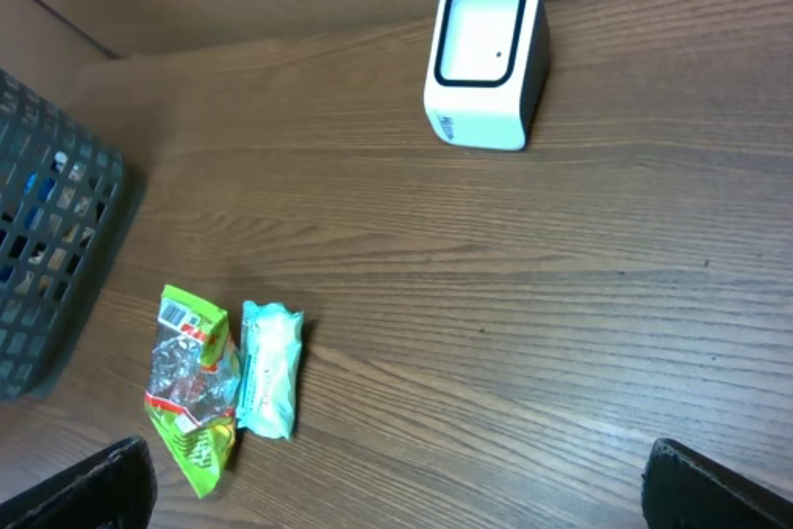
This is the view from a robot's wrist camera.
Would the green packet seen at <190, 396> get closer to the centre if the camera's view shifted right?
[A] no
[B] yes
=> A
If each half of the frame held a separate inventory, which half's inventory, right or left, would be missing the grey basket seen at <19, 190>?
[A] right
[B] left
=> A
